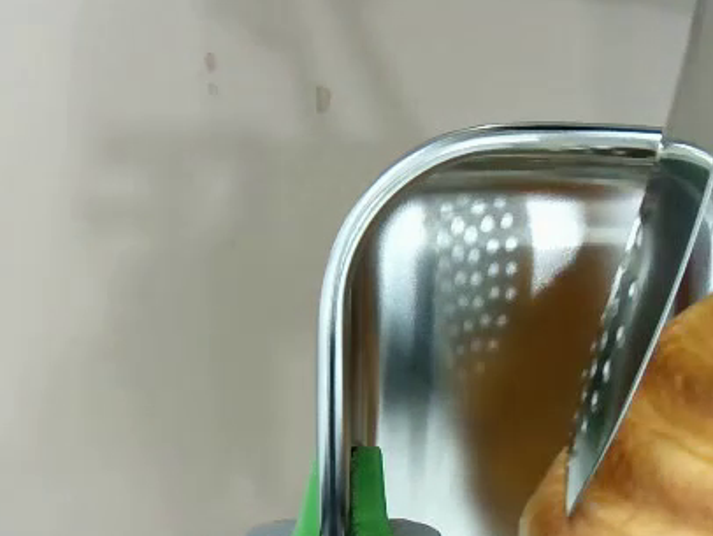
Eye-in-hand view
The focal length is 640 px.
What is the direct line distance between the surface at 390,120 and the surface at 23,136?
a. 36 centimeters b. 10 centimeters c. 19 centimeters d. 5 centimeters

c. 19 centimeters

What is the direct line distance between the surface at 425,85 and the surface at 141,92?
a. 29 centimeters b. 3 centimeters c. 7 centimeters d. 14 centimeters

d. 14 centimeters

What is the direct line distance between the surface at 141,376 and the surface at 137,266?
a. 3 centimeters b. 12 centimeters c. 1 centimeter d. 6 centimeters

d. 6 centimeters

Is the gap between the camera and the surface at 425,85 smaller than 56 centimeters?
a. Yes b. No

a. Yes

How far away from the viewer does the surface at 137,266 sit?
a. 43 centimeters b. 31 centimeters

b. 31 centimeters

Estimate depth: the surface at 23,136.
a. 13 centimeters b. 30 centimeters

b. 30 centimeters

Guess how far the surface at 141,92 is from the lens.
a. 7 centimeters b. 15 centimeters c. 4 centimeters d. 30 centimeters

d. 30 centimeters

